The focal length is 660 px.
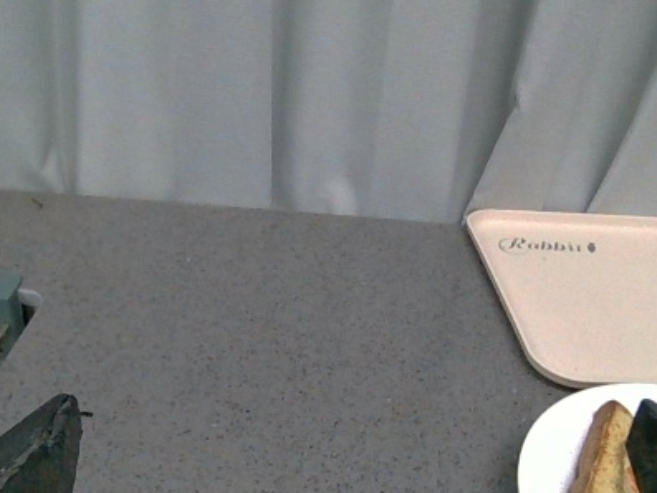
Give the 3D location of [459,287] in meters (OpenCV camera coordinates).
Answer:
(0.116, 0.037, 0.601)

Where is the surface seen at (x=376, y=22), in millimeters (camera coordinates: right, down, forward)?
(41, -198, 606)

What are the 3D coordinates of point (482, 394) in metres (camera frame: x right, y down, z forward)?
(0.110, 0.107, 0.475)

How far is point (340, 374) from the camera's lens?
47.5 centimetres

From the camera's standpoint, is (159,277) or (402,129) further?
(402,129)

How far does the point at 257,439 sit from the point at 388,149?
1.150ft

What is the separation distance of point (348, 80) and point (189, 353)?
30.4 centimetres

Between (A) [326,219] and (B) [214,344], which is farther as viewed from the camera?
(A) [326,219]

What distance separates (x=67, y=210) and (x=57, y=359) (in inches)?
9.40

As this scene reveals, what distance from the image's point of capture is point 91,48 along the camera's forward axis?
61.5 centimetres

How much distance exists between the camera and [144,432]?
405mm

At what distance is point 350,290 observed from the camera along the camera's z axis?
1.894 feet

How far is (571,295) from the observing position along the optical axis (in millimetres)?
606

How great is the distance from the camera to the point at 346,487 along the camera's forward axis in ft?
1.262

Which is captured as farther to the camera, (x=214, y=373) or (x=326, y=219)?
(x=326, y=219)

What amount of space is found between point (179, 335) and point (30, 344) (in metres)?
0.111

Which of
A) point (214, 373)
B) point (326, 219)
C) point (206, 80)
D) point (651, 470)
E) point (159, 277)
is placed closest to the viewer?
point (651, 470)

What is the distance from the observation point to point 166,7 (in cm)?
59.7

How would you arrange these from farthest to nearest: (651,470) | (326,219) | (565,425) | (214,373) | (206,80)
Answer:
(326,219), (206,80), (214,373), (565,425), (651,470)

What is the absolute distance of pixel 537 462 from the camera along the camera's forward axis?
38.0cm

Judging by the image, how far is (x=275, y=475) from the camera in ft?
1.265

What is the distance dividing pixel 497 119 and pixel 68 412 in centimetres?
62.3

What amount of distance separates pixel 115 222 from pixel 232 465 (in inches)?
13.34
